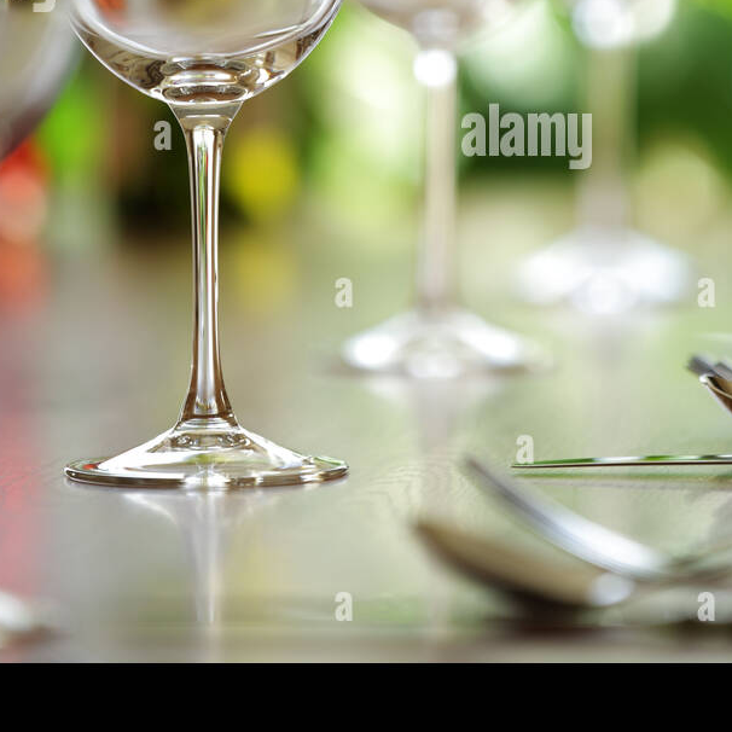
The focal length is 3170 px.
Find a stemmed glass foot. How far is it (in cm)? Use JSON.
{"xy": [205, 458], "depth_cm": 83.6}
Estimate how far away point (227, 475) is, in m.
0.827
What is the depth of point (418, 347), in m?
1.062
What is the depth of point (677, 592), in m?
0.714
